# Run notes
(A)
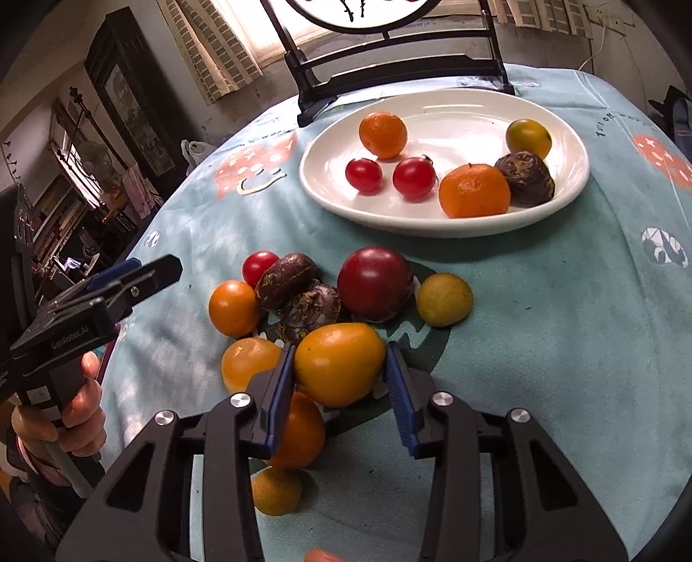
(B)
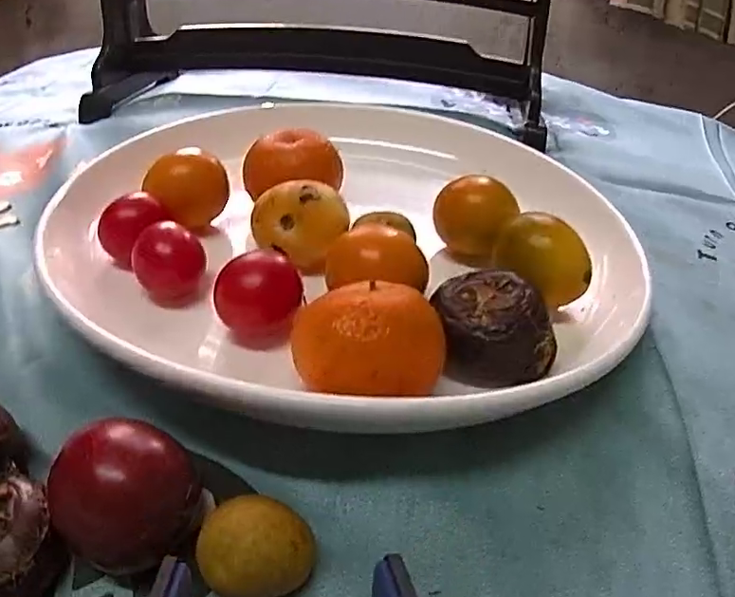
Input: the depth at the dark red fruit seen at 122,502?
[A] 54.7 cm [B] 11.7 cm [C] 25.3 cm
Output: [B]
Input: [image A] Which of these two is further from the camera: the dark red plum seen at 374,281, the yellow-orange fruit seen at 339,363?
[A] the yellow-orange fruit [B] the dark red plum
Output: [B]
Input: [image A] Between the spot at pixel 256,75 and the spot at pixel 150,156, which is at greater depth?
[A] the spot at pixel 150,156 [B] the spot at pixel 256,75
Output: [A]
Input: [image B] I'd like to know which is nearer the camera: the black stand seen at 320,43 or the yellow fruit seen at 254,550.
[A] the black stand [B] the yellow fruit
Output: [B]
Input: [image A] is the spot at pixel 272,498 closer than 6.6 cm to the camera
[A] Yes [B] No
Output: [B]
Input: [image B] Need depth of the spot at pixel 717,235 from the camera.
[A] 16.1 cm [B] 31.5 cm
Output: [B]
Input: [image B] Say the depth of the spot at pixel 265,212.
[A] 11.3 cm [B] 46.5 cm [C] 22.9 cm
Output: [C]
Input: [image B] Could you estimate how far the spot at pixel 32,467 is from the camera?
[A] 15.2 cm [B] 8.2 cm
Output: [A]
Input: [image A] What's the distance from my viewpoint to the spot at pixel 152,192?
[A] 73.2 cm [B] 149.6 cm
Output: [B]
